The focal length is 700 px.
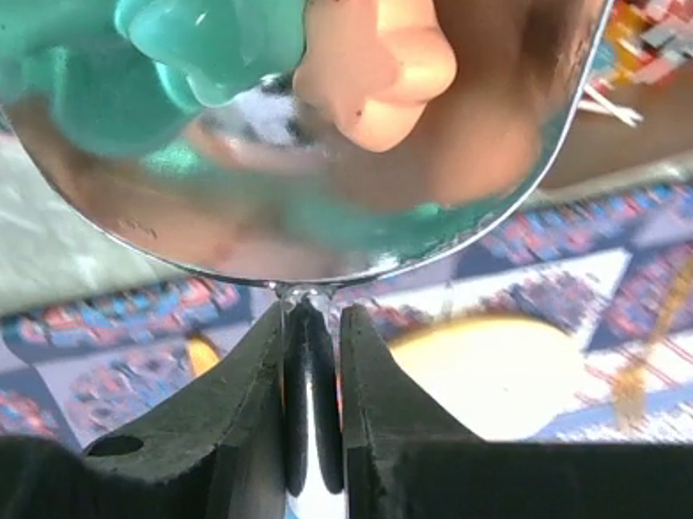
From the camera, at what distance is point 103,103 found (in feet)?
0.34

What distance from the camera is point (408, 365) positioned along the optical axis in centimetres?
44.6

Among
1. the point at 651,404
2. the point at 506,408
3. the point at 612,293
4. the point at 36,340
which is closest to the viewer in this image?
the point at 36,340

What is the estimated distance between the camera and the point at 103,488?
0.124 ft

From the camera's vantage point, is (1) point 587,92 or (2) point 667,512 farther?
(1) point 587,92

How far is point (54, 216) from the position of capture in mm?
295

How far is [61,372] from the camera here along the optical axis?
37.2 centimetres

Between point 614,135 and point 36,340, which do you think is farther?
point 36,340

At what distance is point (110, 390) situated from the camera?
1.300 ft

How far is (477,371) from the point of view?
1.558ft

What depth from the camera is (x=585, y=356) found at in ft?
1.70

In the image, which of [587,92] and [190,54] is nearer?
[190,54]

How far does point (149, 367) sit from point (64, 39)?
0.31m

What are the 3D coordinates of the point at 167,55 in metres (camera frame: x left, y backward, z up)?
(0.025, -0.096, 0.028)

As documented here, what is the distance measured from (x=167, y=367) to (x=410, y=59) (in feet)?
1.09

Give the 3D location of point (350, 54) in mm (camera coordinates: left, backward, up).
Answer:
(0, -97, 29)

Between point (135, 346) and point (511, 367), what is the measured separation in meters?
0.25

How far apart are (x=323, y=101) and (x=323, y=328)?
42 millimetres

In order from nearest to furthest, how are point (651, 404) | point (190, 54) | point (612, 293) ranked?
point (190, 54)
point (612, 293)
point (651, 404)

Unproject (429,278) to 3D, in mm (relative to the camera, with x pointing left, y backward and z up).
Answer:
(-47, -393, -11)

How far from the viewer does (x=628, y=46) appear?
0.29 metres

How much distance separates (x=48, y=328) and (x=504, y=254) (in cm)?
24.1
